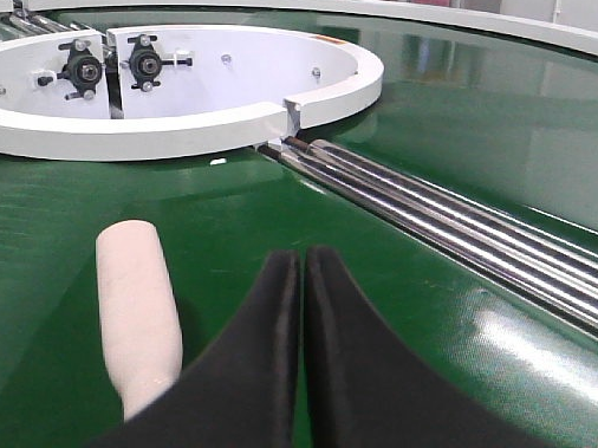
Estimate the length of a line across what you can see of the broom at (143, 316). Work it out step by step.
Real size ≈ 3.9 cm
Endpoints: (101, 324), (176, 310)
Apparent size = √((176 - 101)² + (324 - 310)²) = 76 px
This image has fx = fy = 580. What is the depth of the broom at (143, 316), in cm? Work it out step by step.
Depth = focal length × real size / apparent size = 580 × 3.9 / 76 = 29.8 cm
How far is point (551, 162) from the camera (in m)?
0.661
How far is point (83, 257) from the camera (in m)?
0.451
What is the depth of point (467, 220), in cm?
52.0
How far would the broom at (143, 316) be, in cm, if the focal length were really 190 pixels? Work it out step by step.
Depth = focal length × real size / apparent size = 190 × 3.9 / 76 = 9.8 cm
